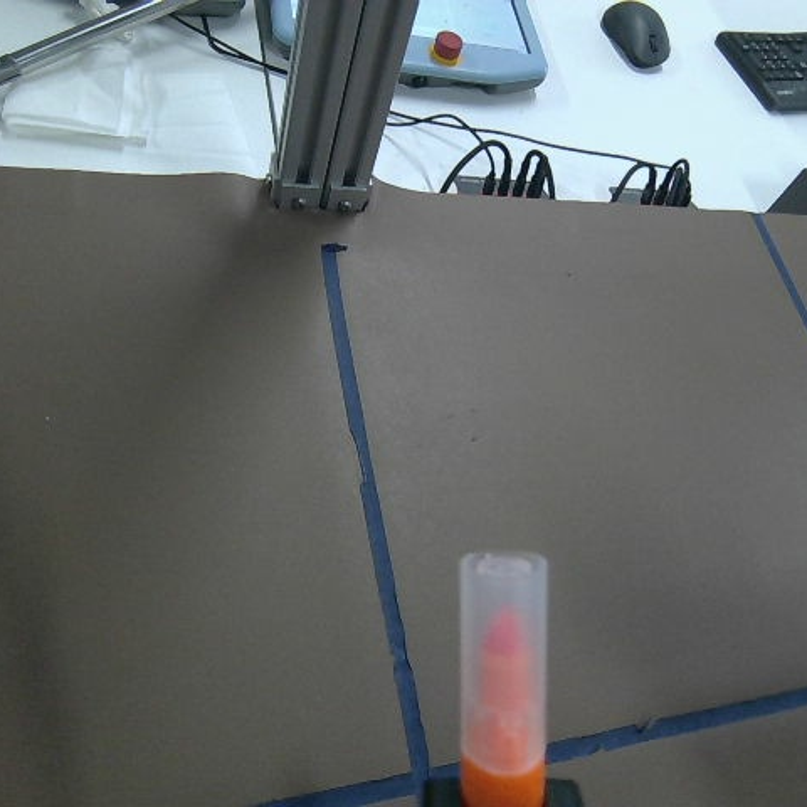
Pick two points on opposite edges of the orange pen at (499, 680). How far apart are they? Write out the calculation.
Actual size ≈ 1.5 cm
Endpoints: (461, 680), (545, 680)
Size in the image = 545 - 461 = 84 px
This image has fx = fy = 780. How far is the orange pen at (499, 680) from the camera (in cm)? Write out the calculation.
Depth = focal length * actual size / size in the image = 780 * 1.5 / 84 = 13.9 cm
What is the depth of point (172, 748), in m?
0.360
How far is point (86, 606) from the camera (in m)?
0.381
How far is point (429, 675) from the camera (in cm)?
41.3
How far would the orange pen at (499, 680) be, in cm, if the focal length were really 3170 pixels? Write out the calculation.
Depth = focal length * actual size / size in the image = 3170 * 1.5 / 84 = 56.6 cm
